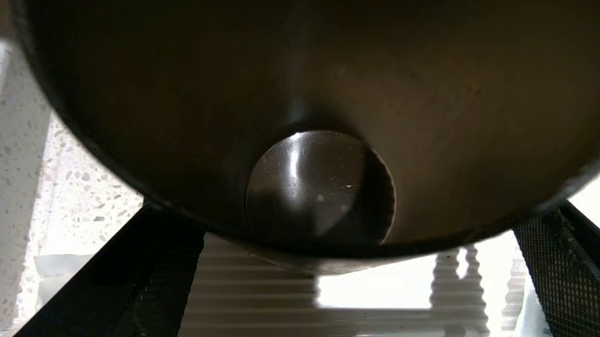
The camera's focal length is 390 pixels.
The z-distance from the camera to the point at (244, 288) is 14.1 cm.
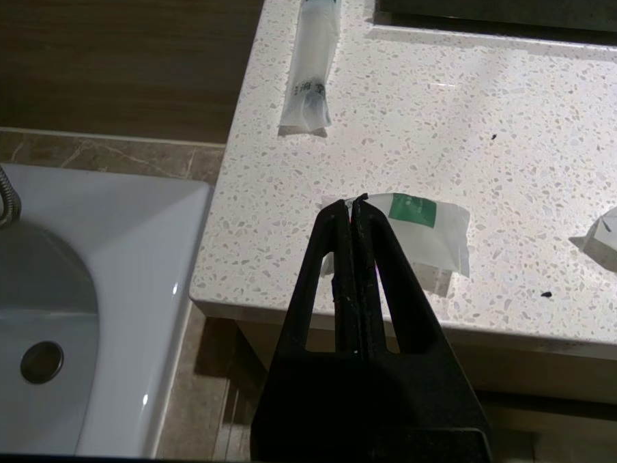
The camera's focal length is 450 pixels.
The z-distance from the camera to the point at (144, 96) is 56.6 cm.
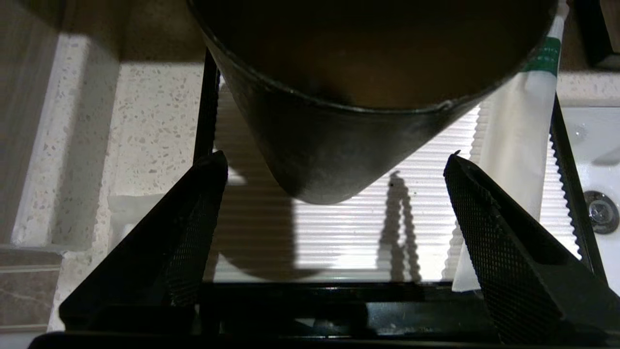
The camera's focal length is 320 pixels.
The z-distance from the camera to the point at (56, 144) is 18.9 cm.
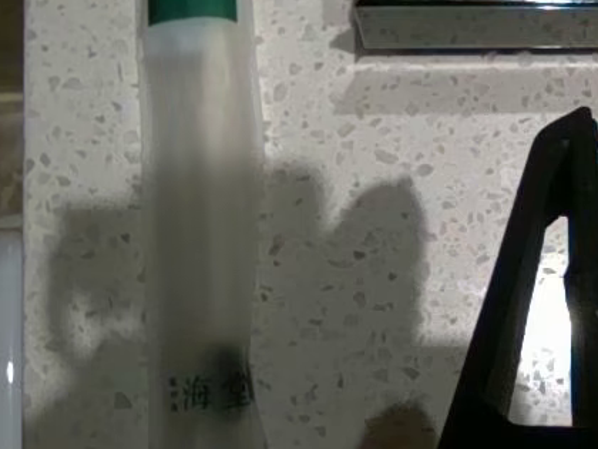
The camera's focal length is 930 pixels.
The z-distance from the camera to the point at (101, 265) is 28.5 cm.
